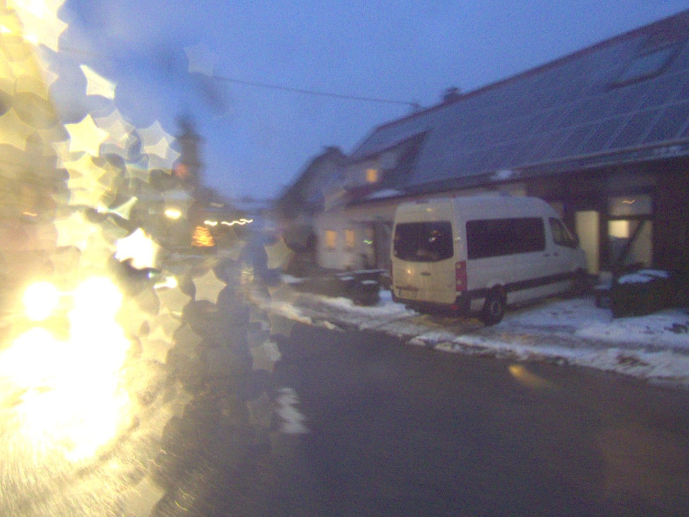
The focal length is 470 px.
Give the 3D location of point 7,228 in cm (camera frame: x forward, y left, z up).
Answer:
(1406, 1067, 92)

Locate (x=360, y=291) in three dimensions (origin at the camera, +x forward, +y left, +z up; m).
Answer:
(12.95, -0.40, -0.88)

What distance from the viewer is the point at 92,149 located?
51664 mm

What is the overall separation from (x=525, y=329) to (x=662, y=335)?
6.99 feet

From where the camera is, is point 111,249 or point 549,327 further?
point 111,249

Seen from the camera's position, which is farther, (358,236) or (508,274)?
(358,236)

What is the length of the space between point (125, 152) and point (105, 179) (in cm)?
1275

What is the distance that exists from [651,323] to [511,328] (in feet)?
7.45

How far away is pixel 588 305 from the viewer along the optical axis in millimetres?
11512

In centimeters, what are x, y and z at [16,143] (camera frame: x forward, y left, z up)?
(1462, 1080, 366)

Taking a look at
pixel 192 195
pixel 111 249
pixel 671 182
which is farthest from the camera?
pixel 192 195

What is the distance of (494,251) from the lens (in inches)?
392

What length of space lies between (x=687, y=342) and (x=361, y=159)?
16.9 m

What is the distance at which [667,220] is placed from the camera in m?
11.8

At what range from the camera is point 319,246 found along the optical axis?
27710 millimetres

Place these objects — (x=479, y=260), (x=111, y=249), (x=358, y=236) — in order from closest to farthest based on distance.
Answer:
(x=479, y=260) → (x=358, y=236) → (x=111, y=249)

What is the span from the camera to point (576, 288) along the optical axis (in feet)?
40.0

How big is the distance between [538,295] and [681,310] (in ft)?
8.26

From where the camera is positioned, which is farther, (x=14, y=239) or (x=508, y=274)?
(x=14, y=239)

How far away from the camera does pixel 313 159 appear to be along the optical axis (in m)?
51.2

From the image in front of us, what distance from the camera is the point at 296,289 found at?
18271mm

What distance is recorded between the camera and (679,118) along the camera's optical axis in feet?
37.7

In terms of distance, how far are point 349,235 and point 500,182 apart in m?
11.1
